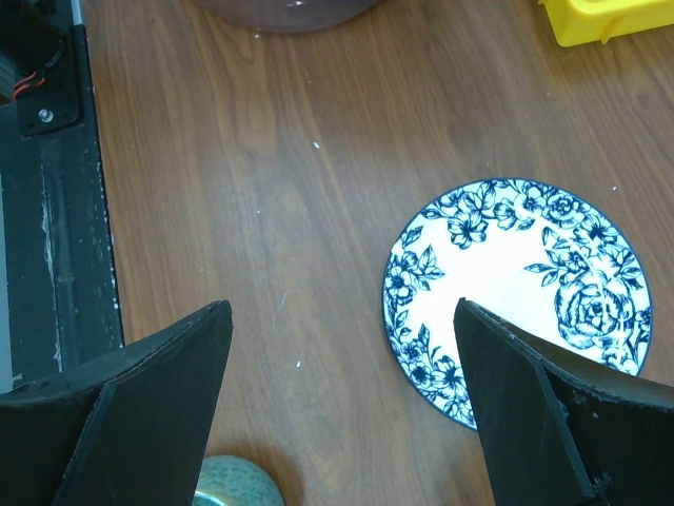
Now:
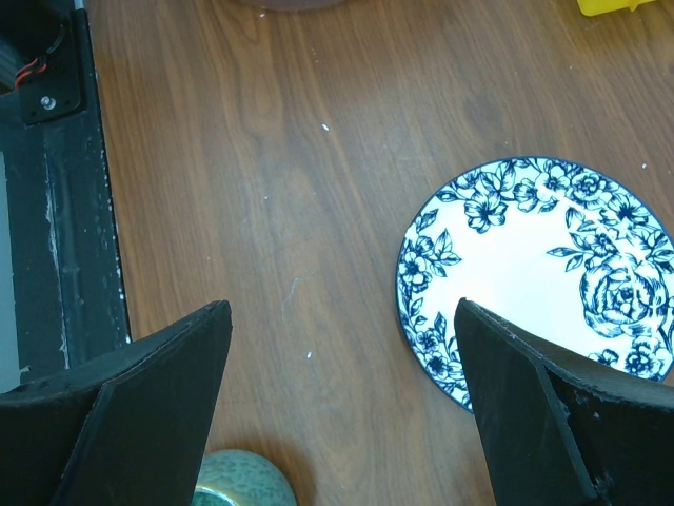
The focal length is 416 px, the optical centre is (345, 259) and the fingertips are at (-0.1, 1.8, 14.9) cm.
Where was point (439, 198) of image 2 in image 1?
[424, 216]
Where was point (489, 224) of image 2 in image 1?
[470, 240]
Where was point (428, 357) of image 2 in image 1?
[412, 367]
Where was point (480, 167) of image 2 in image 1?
[463, 186]
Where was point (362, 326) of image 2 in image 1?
[350, 336]
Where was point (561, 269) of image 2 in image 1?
[538, 284]
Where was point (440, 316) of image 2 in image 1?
[424, 327]
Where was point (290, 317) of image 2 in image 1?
[280, 328]
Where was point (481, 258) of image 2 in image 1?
[464, 273]
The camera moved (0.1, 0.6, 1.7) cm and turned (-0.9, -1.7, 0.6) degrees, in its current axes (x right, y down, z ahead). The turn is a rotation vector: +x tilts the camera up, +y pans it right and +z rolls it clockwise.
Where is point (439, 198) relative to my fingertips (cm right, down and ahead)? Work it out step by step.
In image 1: (424, 216)
Lens distortion: small
Without the rotation = (424, 216) rotated by (0.9, 1.7, -0.6) degrees = (437, 208)
Shift in y = 208 - 198 = 10 px
Pixels from centre = 208 - 259 = -51 px
Depth = (focal length * move down - pixels from centre * move ahead) / shift = (416 * 0.6 - (-51) * 1.7) / 10 = (249.6 - (-86.7)) / 10 = 336.3 / 10 = 33.6 cm
Right of the camera = (x - centre x) * depth / focal length = (439 - 345) * 33.6 / 416 = 7.6 cm
Down from the camera = (y - centre y) * depth / focal length = (198 - 259) * 33.6 / 416 = -4.9 cm
Offset = (right, down, depth) - fingertips = (7.6, -4.9, 33.6) - (-0.1, 1.8, 14.9) = (7.7, -6.7, 18.7) cm
Would the fingertips close on that exact spot? no
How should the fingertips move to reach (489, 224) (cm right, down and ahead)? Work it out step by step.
In image 1: (470, 240)
Lens distortion: small
Without the rotation = (470, 240) rotated by (0.9, 1.7, -0.6) degrees = (483, 232)
Shift in y = 232 - 224 = 8 px, too small to triangulate
Depth by eye ~ 34.5 cm
Right of the camera = (x - centre x) * depth / focal length = (489 - 345) * 34.5 / 416 = 11.9 cm
Down from the camera = (y - centre y) * depth / focal length = (224 - 259) * 34.5 / 416 = -2.9 cm
Offset = (right, down, depth) - fingertips = (11.9, -2.9, 34.5) - (-0.1, 1.8, 14.9) = (12.0, -4.7, 19.6) cm
Would the fingertips close on that exact spot? no
